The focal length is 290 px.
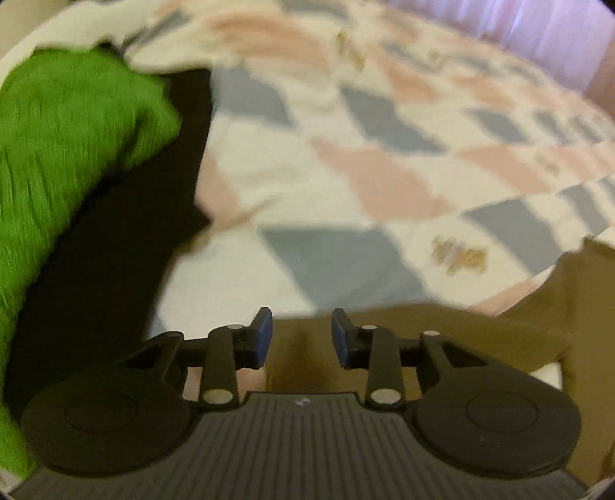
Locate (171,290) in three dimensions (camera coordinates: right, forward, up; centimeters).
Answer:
(-10.1, 19.5, -3.2)

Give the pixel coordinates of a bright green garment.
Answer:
(65, 154)

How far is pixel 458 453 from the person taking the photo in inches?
1.52

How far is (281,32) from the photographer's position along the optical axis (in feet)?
1.094

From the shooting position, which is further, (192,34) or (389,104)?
(389,104)

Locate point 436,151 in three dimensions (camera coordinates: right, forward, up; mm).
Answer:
(183, 357, 137)

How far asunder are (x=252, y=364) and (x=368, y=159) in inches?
11.72

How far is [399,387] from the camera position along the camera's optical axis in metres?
0.064

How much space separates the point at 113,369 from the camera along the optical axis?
0.201 feet

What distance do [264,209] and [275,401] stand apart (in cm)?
21.1

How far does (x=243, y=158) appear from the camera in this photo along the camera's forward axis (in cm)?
26.6

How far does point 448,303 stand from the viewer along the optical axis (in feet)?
0.855

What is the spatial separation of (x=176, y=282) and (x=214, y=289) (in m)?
0.030

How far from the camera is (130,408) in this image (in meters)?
0.049

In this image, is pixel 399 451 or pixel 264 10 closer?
pixel 399 451

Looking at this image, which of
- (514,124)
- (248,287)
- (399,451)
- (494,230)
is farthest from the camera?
(514,124)

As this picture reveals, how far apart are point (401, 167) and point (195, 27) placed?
33.8cm

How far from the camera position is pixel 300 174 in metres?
0.292
